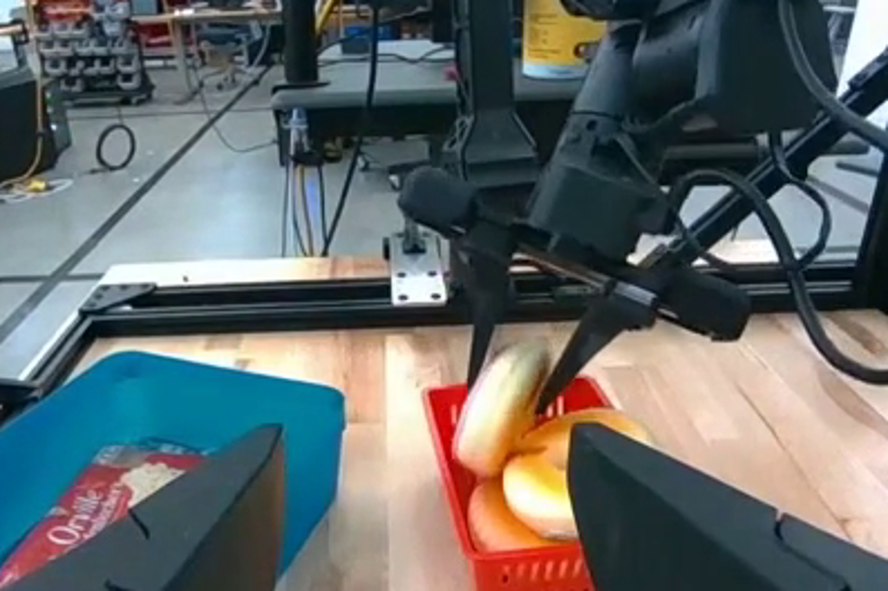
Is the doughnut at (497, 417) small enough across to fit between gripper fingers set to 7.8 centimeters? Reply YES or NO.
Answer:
YES
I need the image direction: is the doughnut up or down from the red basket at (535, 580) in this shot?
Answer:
Up
